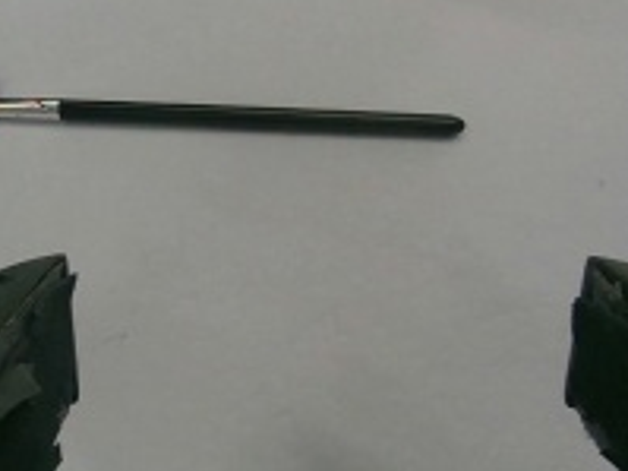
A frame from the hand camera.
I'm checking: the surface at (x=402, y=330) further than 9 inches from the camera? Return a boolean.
False

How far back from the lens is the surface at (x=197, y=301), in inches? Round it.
7 inches

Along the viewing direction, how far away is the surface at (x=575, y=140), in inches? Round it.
8 inches

